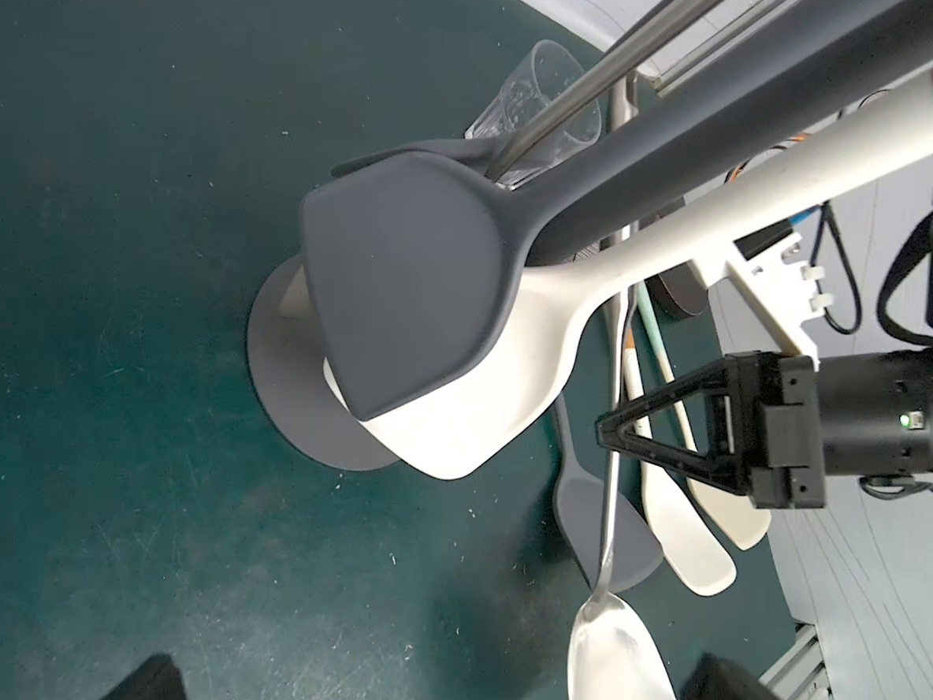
I need to line up with the hanging grey spatula at (394, 292). How far sideways in centimeters? Left: 1.8 cm
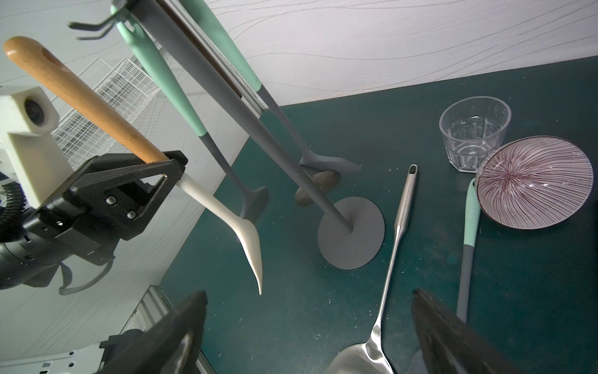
I need to line up with the bowl at (534, 184). How far sideways in centimeters? Right: 28.8 cm
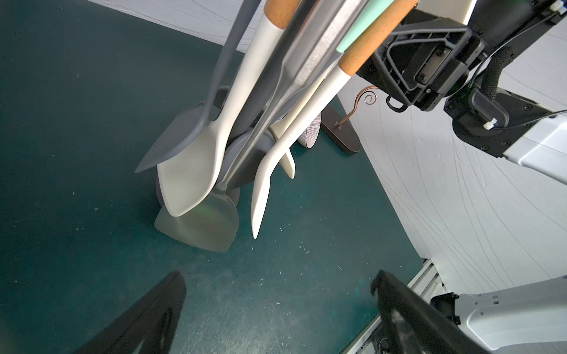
I need to line up with the spatula at (263, 183). How far sideways in centimeters? Left: 1.5 cm
